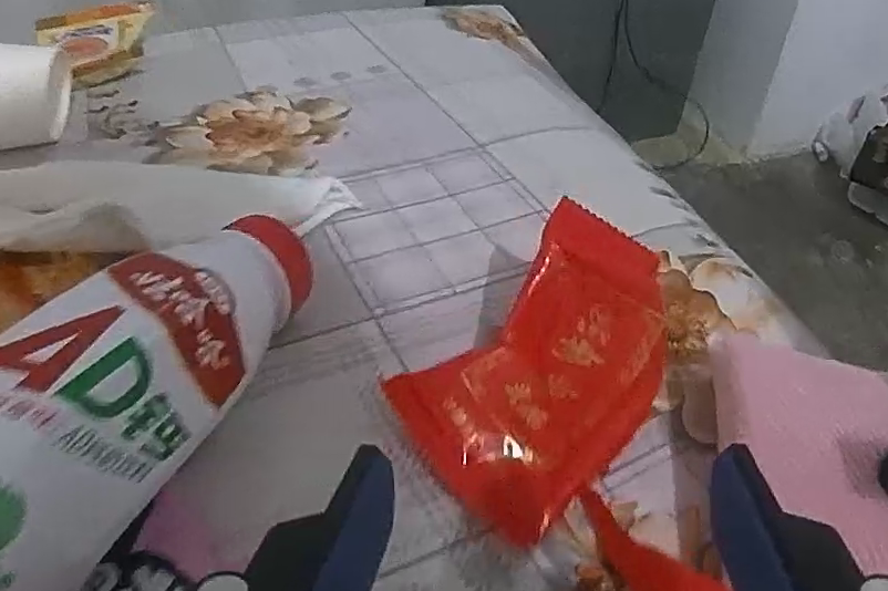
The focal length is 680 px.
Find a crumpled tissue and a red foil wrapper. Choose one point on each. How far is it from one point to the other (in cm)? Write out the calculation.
Crumpled tissue: at (97, 204), depth: about 20.1 cm
Red foil wrapper: at (543, 383), depth: about 21.6 cm
Difference in the image plane: about 16.8 cm
Depth difference = 21.6 - 20.1 = 1.5 cm
Total distance = sqrt(difference in the image plane^2 + depth difference^2) = sqrt(16.8^2 + 1.5^2) = 16.9 cm
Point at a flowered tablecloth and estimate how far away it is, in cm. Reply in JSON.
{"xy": [430, 173], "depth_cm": 33.4}
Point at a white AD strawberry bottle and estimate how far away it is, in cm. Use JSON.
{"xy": [35, 437], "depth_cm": 11.5}
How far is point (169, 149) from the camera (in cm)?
31.7
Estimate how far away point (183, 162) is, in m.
0.312
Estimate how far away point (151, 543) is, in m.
0.159
